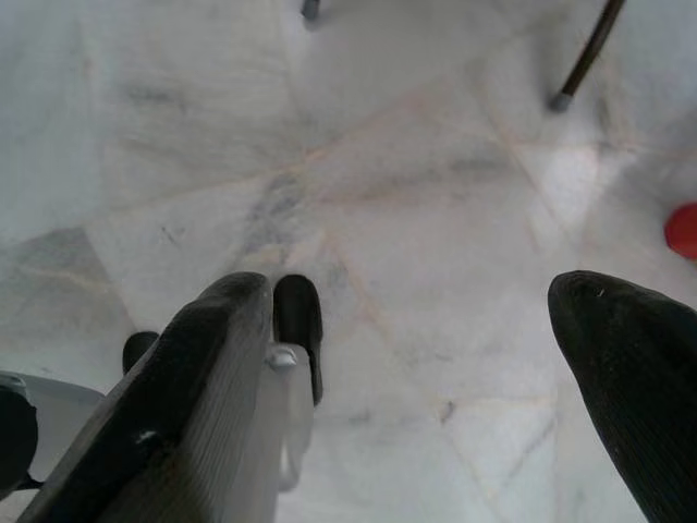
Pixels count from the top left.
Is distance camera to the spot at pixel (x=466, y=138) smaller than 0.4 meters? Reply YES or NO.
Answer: NO
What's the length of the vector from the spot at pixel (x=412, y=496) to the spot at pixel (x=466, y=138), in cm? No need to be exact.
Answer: 56 centimeters
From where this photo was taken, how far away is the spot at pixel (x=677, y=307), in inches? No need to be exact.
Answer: 3 inches
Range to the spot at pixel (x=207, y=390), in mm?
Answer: 62 millimeters
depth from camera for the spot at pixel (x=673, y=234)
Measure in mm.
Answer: 652 millimeters
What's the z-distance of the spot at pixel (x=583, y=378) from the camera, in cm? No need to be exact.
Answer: 9 centimeters
